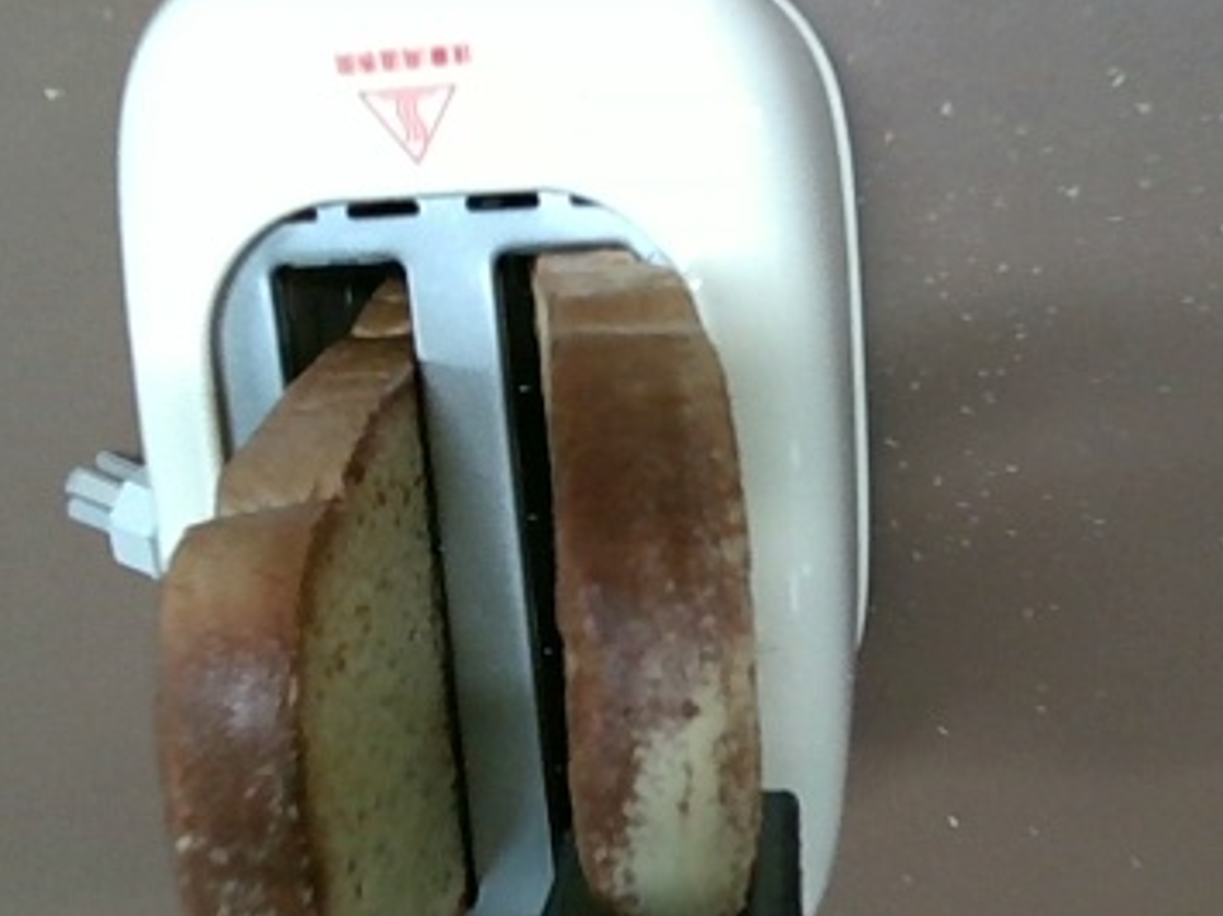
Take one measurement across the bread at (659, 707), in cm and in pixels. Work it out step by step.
Actual span ≈ 2.0 cm
Endpoints: (571, 715), (756, 700)
Apparent span = √((756 − 571)² + (715 − 700)²) = 186 px
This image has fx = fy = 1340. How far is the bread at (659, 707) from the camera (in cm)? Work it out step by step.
Distance from the camera = focal length × actual span ÷ apparent span = 1340 × 2.0 ÷ 186 = 14.4 cm
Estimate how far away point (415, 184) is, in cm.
23.3
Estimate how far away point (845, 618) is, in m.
0.259
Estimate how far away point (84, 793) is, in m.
0.443
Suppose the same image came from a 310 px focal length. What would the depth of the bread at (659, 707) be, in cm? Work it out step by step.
Distance from the camera = focal length × actual span ÷ apparent span = 310 × 2.0 ÷ 186 = 3.3 cm
